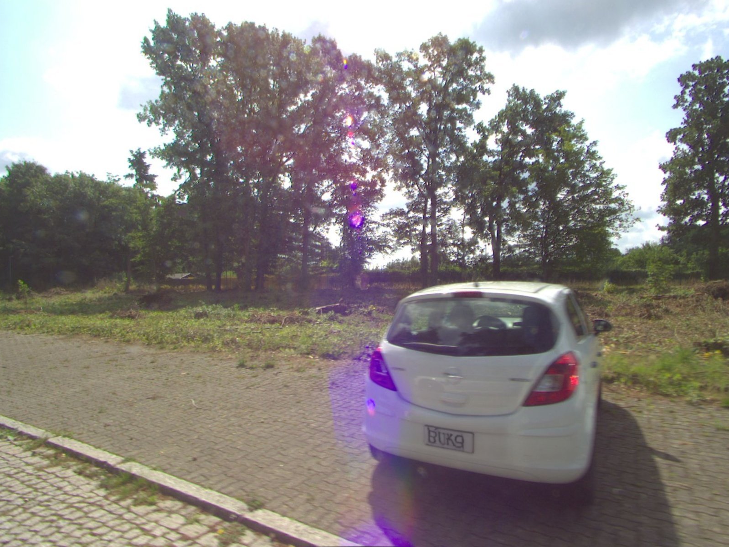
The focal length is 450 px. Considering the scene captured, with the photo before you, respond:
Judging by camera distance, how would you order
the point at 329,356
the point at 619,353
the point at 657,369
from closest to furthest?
1. the point at 657,369
2. the point at 619,353
3. the point at 329,356

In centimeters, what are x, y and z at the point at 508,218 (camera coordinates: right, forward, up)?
(1543, 4819, 570)

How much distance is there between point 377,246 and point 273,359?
1508 inches

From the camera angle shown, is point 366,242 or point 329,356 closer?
point 329,356

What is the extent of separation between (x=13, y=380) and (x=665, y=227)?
177 feet

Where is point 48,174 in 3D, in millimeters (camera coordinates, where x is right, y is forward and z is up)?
(-49297, 69258, 14752)

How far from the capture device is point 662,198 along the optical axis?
50.0m

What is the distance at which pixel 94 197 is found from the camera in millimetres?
60263

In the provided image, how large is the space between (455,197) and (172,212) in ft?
108

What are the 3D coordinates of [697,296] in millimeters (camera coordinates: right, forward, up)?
(17875, 24265, -1208)

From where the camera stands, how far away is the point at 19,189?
2626 inches

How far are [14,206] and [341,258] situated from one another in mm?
51960

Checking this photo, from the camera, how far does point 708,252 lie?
5037 centimetres

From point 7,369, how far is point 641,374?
1045 cm

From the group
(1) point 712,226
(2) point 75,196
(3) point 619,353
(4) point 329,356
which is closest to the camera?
(3) point 619,353

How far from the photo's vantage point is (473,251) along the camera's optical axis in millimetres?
45998

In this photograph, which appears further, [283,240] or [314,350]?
[283,240]

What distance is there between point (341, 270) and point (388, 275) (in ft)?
31.2

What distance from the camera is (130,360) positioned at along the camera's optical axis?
8.78m

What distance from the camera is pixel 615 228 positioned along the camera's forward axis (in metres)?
39.6

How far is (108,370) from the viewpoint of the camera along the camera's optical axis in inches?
307

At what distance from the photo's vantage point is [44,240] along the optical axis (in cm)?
6192

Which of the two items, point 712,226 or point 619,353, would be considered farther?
point 712,226
